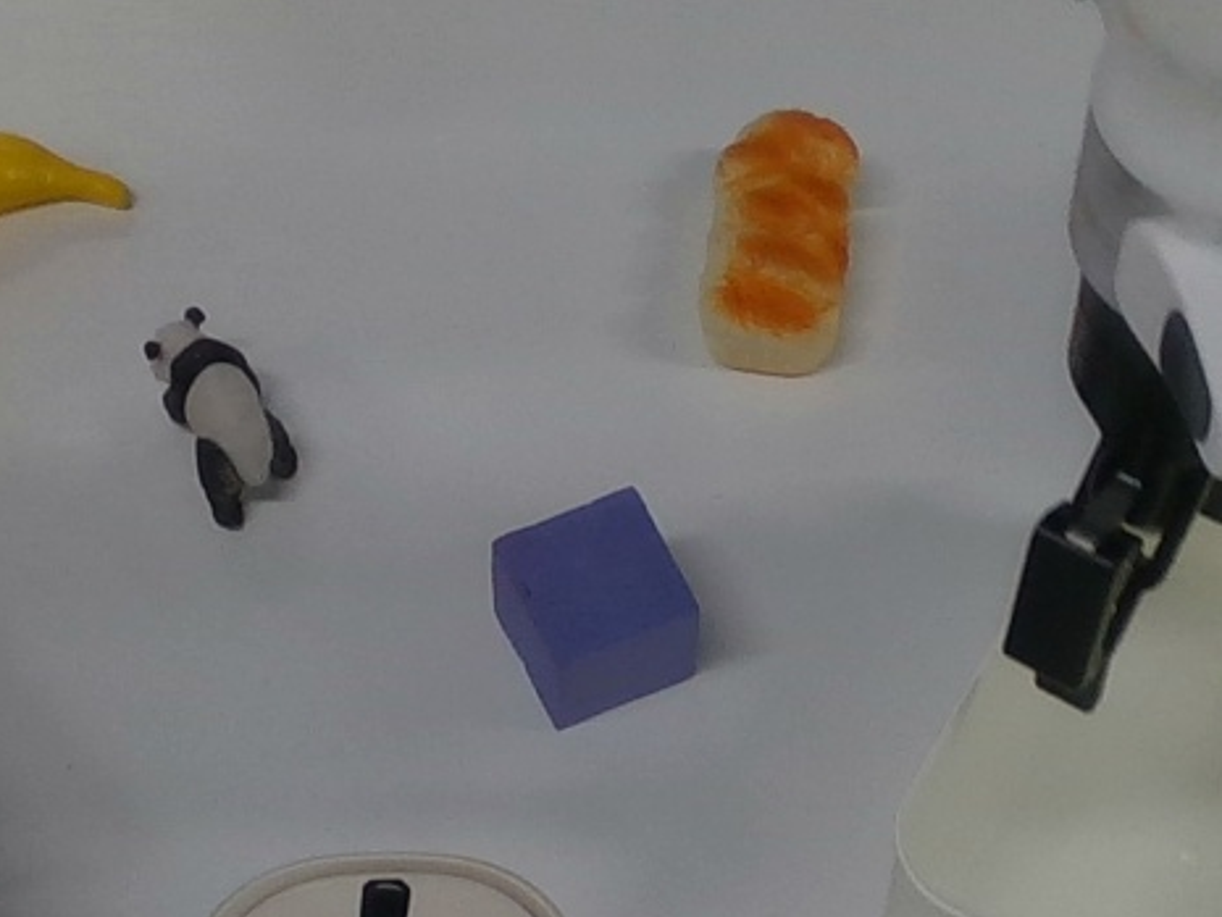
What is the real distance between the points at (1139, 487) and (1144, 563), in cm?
3.2
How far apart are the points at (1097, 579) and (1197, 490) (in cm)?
5.0
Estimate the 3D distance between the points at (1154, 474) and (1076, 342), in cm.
4.4
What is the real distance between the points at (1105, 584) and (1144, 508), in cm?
2.9
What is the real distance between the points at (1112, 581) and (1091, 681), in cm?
7.8
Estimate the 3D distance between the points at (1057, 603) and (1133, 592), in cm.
3.5
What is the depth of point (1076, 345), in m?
0.670
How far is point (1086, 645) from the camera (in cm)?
69.1
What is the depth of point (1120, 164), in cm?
58.8
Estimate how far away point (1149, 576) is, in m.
0.705
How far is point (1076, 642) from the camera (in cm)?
69.3
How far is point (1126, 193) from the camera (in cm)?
59.2
